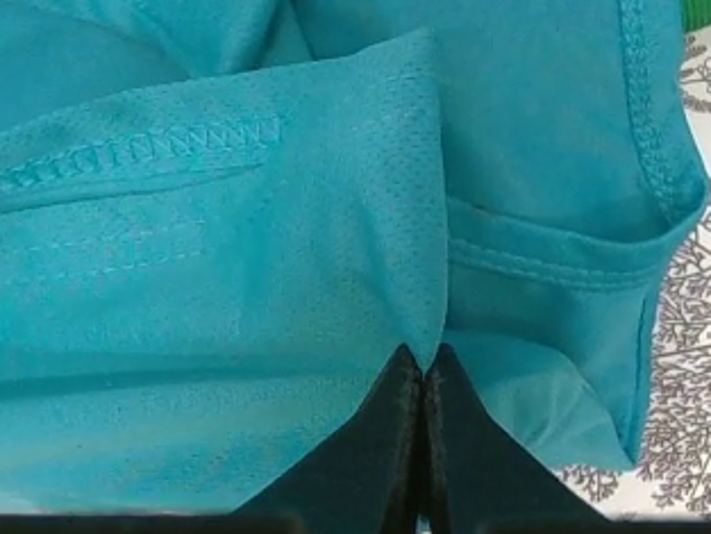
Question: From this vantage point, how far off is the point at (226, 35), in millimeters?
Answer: Around 182 millimeters

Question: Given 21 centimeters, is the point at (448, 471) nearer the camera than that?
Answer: Yep

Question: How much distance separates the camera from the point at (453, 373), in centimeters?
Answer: Around 12.8 centimeters

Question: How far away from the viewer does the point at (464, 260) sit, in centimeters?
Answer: Around 19.9 centimeters

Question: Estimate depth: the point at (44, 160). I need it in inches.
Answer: Around 7.3 inches

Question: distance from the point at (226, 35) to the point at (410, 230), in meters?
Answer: Around 0.065 meters

